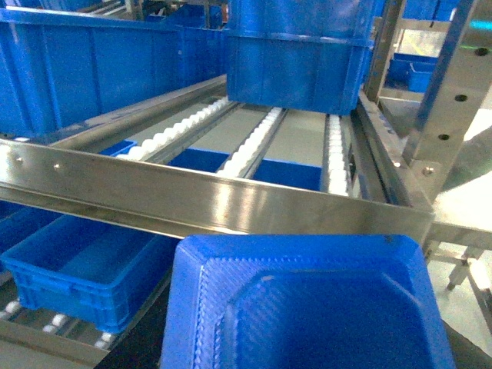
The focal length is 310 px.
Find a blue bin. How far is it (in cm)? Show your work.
Pixel: (296, 61)
Opposite edges: (230, 57), (365, 57)
Apparent size = 365 - 230 = 135 px
Real size ≈ 31.2 cm
Depth = focal length × real size / apparent size = 310 × 31.2 / 135 = 71.6 cm
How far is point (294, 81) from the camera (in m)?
0.74
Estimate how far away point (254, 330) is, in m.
0.06
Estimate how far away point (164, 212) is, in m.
0.37
